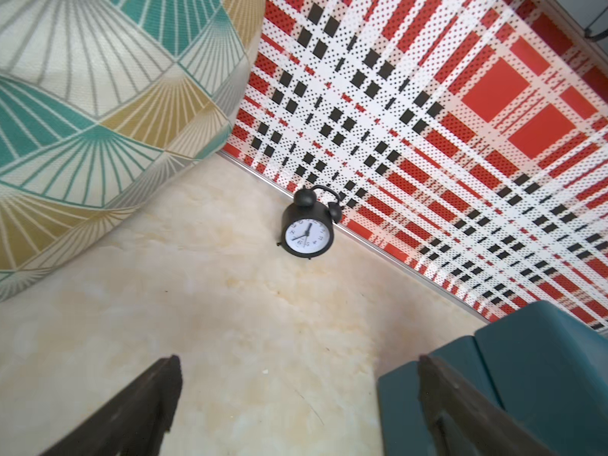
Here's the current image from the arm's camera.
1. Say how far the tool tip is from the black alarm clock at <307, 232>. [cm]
32.2cm.
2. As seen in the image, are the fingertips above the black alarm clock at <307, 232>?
No.
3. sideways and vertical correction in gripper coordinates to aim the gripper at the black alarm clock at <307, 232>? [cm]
1.7cm right / 10.9cm down.
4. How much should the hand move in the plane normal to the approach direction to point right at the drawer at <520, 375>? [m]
0.186m right / 0.113m down.
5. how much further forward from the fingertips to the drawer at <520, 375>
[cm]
7.5cm.
